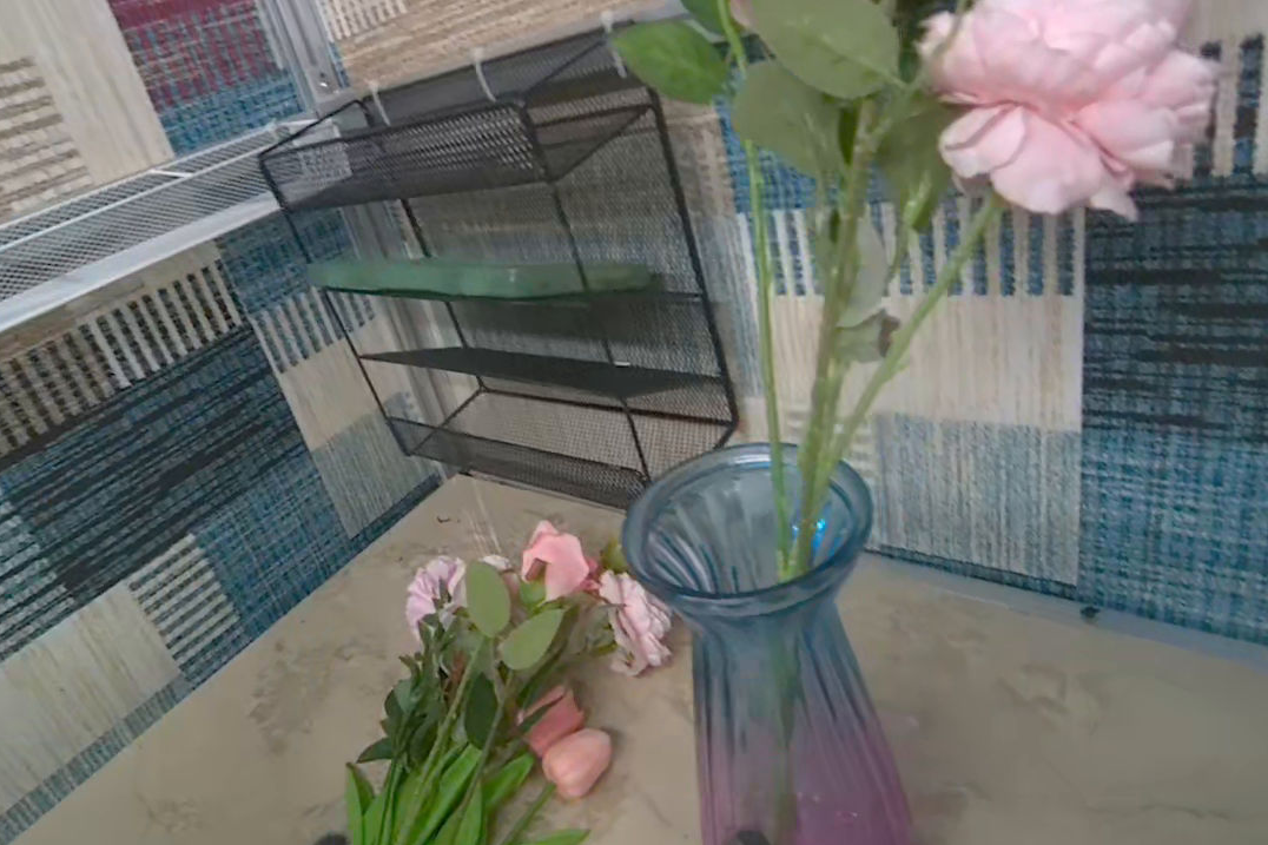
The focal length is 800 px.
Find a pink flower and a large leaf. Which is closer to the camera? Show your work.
Pink flower: at (1074, 77), depth ≈ 21.2 cm
Large leaf: at (823, 27), depth ≈ 24.6 cm
Comparison: 21.2 < 24.6
Closer: pink flower
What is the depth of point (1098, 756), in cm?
43.3
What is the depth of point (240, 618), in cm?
82.2
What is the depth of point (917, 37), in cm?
25.0
